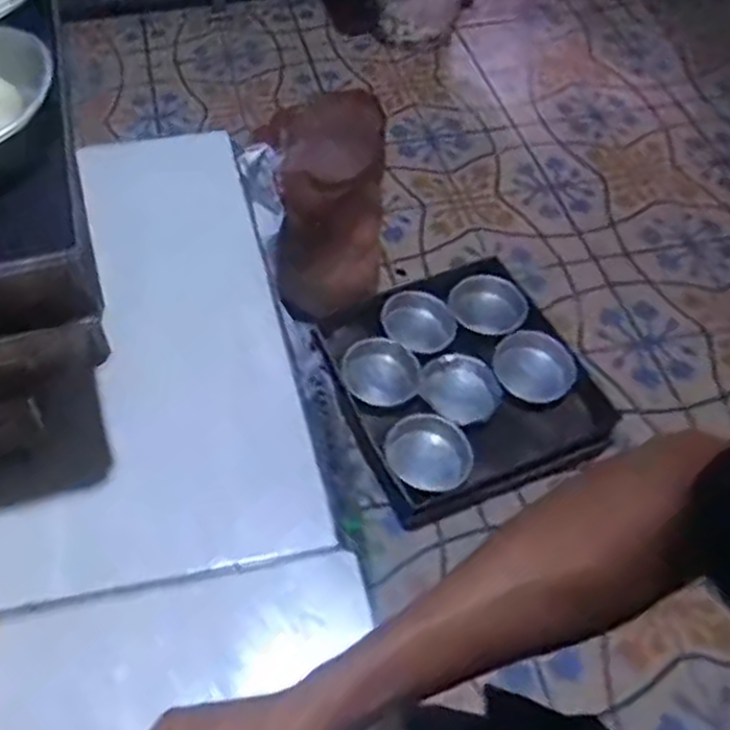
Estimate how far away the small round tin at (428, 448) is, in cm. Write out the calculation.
Opposite edges: (383, 452), (473, 452)
Physical span: about 17.8 cm
Apparent span = 473 - 383 = 90 px
Focal length: about 780 px
Depth = focal length * physical span / apparent span = 780 * 17.8 / 90 = 154.3 cm
